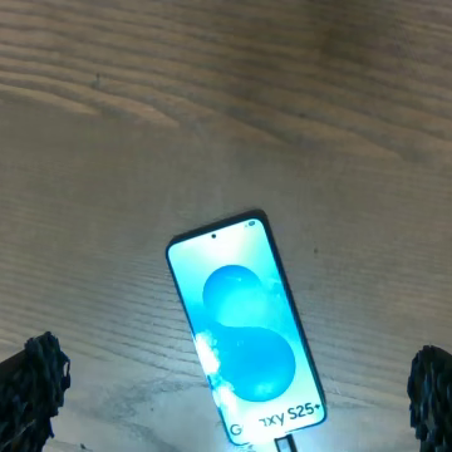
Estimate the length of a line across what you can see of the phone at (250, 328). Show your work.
Actual size ≈ 7.6 cm
Endpoints: (196, 346), (297, 314)
Apparent size = √((297 - 196)² + (346 - 314)²) = 106 px
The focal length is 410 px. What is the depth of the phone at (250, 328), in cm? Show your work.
Distance = focal length × actual size / apparent size = 410 × 7.6 / 106 = 29.4 cm
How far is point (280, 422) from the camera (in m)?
0.293
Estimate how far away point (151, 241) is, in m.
0.300
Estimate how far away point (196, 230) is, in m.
0.298
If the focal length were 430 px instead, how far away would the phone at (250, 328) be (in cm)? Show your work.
Distance = focal length × actual size / apparent size = 430 × 7.6 / 106 = 30.8 cm
